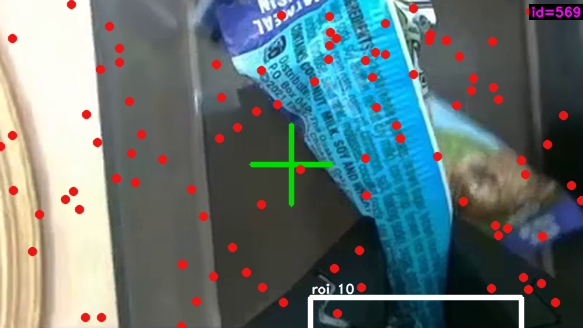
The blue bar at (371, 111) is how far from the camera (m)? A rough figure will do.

0.08 m

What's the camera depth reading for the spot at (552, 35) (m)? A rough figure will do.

0.16 m

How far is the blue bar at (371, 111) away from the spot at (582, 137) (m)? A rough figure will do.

0.12 m

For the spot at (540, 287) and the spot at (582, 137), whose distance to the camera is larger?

the spot at (582, 137)

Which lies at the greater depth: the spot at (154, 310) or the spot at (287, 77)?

the spot at (154, 310)

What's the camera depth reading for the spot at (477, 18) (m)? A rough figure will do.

0.16 m

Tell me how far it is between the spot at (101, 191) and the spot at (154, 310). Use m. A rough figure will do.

0.04 m

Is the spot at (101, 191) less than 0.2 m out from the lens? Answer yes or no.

yes

